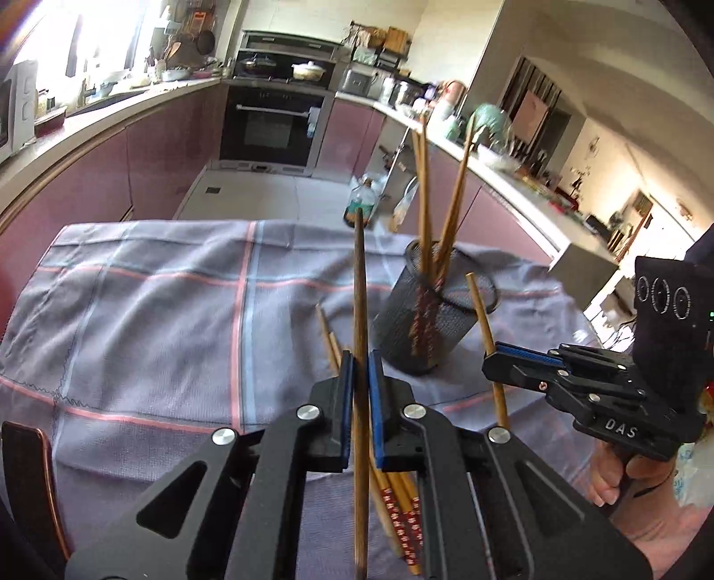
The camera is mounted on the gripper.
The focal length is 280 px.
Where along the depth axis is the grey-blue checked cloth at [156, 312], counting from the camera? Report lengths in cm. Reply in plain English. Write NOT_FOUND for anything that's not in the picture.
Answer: It's about 18.4 cm away.
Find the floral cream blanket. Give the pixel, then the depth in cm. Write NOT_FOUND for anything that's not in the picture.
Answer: NOT_FOUND
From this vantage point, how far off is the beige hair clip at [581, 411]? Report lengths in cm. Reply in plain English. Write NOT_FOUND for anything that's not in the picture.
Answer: NOT_FOUND
